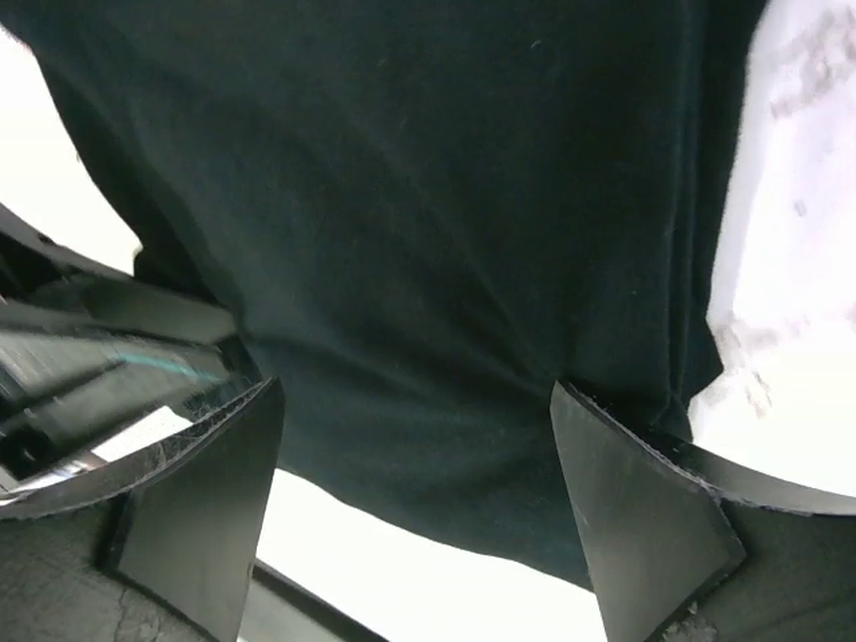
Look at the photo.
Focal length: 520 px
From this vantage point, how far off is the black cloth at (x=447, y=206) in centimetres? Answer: 14.1 cm from the camera.
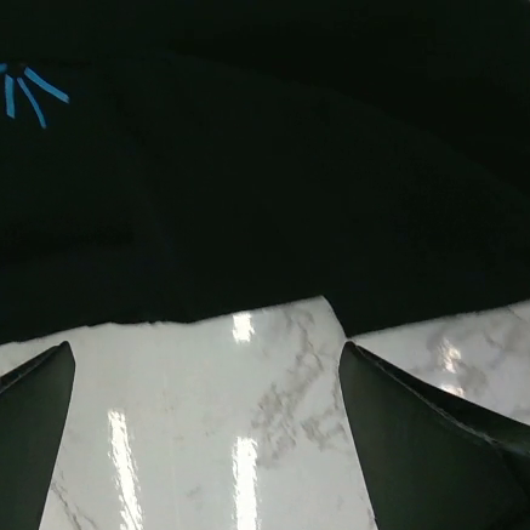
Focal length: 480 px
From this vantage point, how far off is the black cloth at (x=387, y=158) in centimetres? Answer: 16.9 cm from the camera.
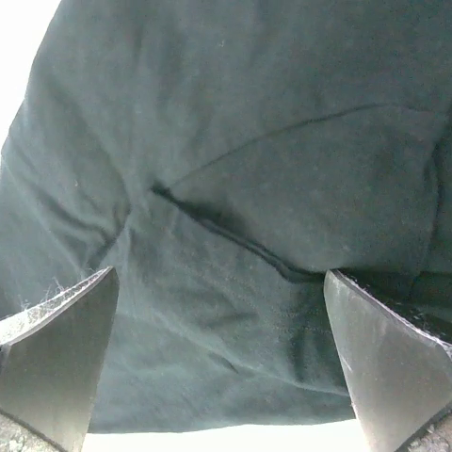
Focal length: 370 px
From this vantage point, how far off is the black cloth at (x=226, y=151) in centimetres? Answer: 14.5 cm from the camera.
